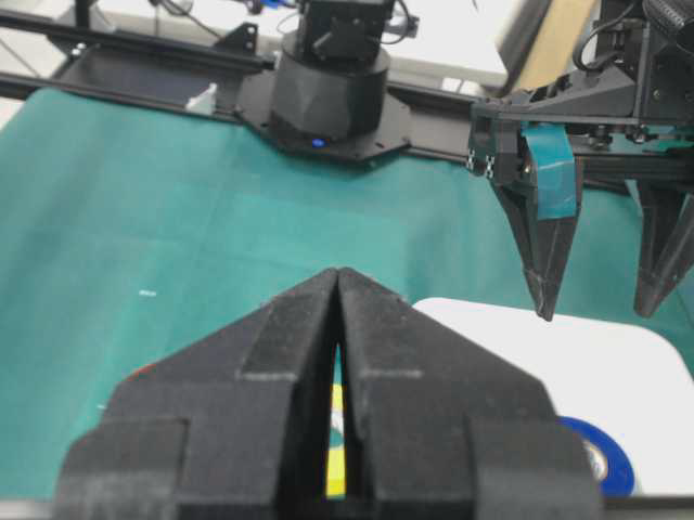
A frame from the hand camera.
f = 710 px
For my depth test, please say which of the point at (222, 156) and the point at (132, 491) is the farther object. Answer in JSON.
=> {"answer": "point at (222, 156)"}
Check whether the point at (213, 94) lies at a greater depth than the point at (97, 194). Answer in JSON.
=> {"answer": true}
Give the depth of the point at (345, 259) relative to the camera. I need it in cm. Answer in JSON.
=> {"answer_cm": 62.4}
